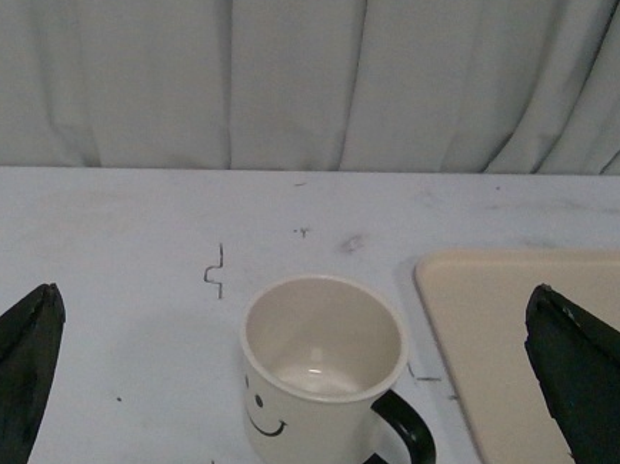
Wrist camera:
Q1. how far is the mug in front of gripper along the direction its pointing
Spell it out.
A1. twenty centimetres

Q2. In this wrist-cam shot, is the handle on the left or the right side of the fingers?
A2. right

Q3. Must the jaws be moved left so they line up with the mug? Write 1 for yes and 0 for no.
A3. 0

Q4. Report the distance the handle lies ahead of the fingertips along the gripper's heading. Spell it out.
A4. eleven centimetres

